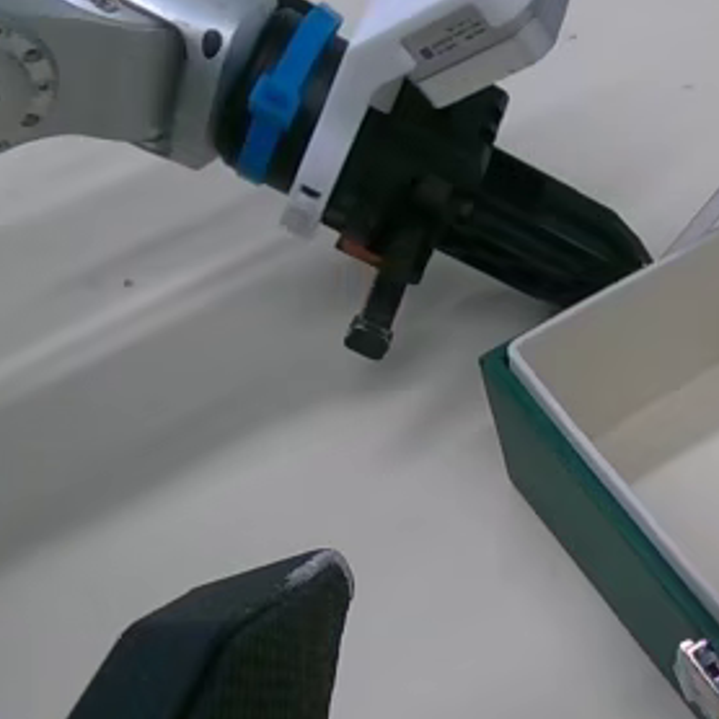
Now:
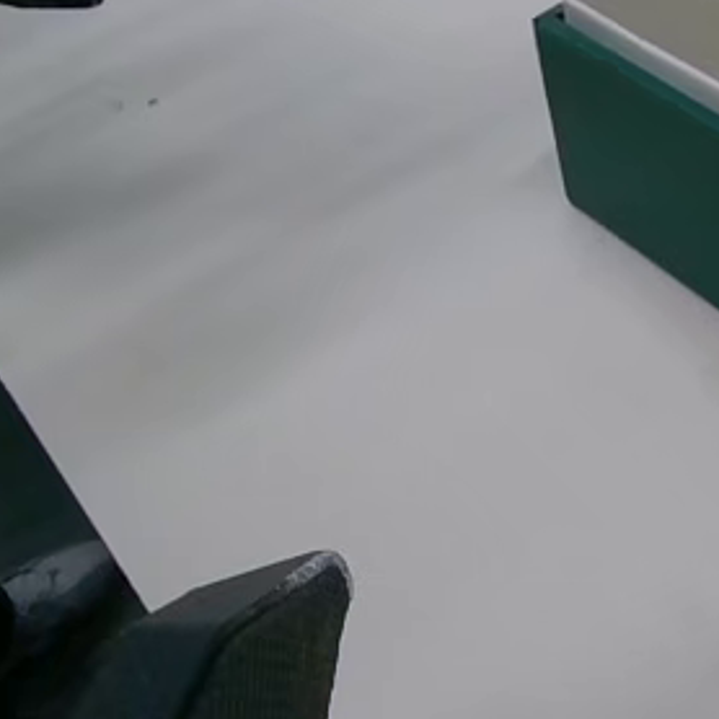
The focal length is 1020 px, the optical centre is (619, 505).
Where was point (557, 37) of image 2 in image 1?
[501, 376]
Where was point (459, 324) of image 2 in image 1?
[389, 614]
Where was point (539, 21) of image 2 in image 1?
[485, 359]
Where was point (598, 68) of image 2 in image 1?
[535, 419]
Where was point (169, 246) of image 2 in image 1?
[125, 471]
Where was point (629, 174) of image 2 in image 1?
[560, 507]
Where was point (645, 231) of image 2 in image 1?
[573, 548]
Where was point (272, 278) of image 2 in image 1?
[220, 527]
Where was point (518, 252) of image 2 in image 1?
[455, 535]
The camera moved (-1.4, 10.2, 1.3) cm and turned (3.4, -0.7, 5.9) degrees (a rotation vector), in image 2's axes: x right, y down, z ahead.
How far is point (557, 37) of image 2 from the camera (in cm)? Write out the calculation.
Match in image 1: (501, 376)
Lens distortion: small
Corrected for the turn = (501, 376) rotated by (-3.4, 0.7, -5.9) degrees = (505, 449)
Shift in y = 449 - 37 = 412 px
Pixels from centre = 449 - 505 = -56 px
Depth = (focal length * move down - pixels from centre * move ahead) / shift = (1020 * 10.2 - (-56) * 1.3) / 412 = (10404 - (-72.8)) / 412 = 10476.8 / 412 = 25.4 cm
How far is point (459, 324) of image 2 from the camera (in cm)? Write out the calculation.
Match in image 1: (389, 614)
Lens distortion: small
Corrected for the turn = (389, 614) rotated by (-3.4, 0.7, -5.9) degrees = (416, 698)
Shift in y = 698 - 324 = 374 px
Pixels from centre = 698 - 505 = 193 px
Depth = (focal length * move down - pixels from centre * move ahead) / shift = (1020 * 10.2 - 193 * 1.3) / 374 = (10404 - 250.9) / 374 = 10153.1 / 374 = 27.1 cm
